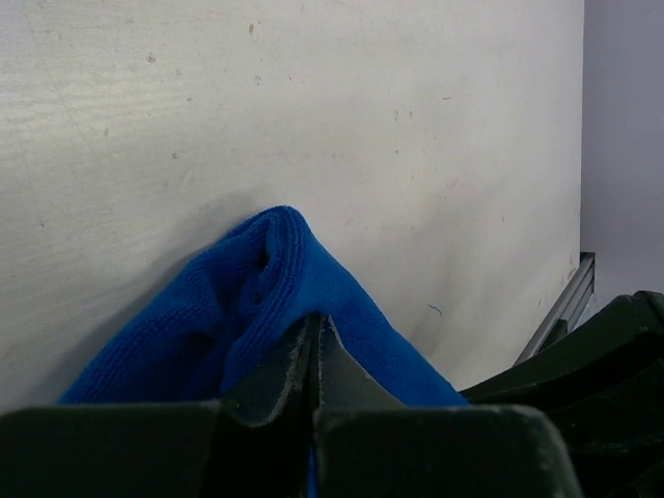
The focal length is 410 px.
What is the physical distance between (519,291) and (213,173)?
1.189 ft

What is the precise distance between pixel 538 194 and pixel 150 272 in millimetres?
420

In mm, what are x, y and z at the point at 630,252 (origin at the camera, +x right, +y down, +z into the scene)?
(464, 0, 637)

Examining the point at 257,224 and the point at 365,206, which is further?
the point at 365,206

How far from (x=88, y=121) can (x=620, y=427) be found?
7.96 inches

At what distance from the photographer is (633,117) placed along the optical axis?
0.570 m

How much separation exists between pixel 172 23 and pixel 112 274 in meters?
0.084

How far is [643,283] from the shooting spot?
642mm

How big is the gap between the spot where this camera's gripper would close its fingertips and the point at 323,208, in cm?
6.3

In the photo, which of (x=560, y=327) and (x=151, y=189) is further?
(x=560, y=327)

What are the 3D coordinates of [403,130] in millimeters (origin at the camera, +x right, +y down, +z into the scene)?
(38, -71, 236)

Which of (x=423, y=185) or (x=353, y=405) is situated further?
(x=423, y=185)

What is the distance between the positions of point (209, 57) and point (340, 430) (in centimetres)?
14.7

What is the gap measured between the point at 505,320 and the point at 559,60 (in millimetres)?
305

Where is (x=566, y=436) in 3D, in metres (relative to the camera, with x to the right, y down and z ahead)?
(0.088, 0.071, 0.155)

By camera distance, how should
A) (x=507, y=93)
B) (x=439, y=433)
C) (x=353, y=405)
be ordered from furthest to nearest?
(x=507, y=93), (x=353, y=405), (x=439, y=433)

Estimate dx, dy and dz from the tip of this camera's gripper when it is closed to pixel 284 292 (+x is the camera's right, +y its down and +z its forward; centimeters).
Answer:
(-0.9, -1.2, -2.3)

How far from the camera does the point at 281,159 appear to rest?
0.171 metres

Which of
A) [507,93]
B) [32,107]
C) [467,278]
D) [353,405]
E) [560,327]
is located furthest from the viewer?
[560,327]

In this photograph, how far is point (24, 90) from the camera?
105 mm

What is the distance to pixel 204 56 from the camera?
0.465 feet

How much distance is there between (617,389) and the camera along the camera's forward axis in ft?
0.489

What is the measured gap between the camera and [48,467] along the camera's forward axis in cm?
3.0

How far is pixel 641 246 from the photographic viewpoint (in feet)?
2.047

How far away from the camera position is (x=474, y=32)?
0.967 ft

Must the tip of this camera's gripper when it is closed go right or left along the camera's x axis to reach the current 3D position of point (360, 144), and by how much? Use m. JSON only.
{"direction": "right", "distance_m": 0.019}

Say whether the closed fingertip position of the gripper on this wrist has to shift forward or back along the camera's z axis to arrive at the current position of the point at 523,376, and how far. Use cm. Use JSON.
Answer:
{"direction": "forward", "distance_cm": 3.1}
